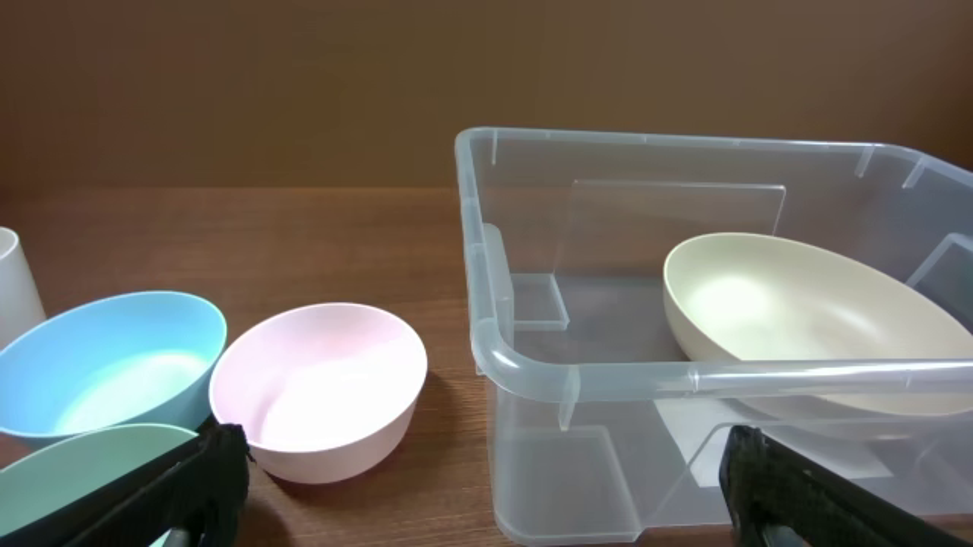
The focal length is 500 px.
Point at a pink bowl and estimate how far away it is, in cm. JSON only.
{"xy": [320, 374], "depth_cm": 33.0}
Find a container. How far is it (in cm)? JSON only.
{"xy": [583, 202], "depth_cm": 41.0}
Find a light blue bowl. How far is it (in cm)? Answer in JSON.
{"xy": [110, 365], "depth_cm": 32.7}
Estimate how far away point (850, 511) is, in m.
0.063
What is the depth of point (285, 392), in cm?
31.8
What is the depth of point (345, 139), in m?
0.571
